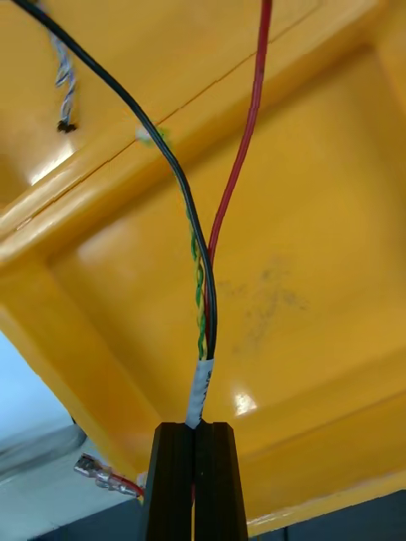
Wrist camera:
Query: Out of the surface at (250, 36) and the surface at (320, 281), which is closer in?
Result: the surface at (250, 36)
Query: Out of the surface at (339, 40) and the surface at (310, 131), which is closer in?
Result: the surface at (339, 40)
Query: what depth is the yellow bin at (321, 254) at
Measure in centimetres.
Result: approximately 26.7 cm
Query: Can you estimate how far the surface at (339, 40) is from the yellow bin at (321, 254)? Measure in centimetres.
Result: approximately 14.5 cm
